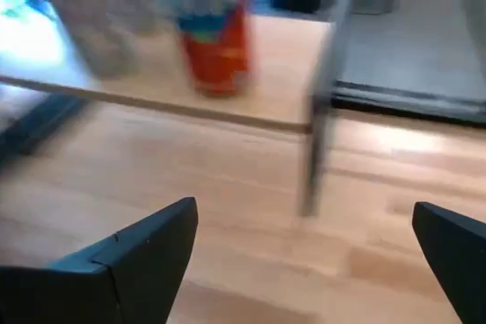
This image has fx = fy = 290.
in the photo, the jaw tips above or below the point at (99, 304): Above.
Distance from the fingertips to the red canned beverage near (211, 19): 17.4 centimetres.
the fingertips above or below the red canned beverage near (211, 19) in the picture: Below.
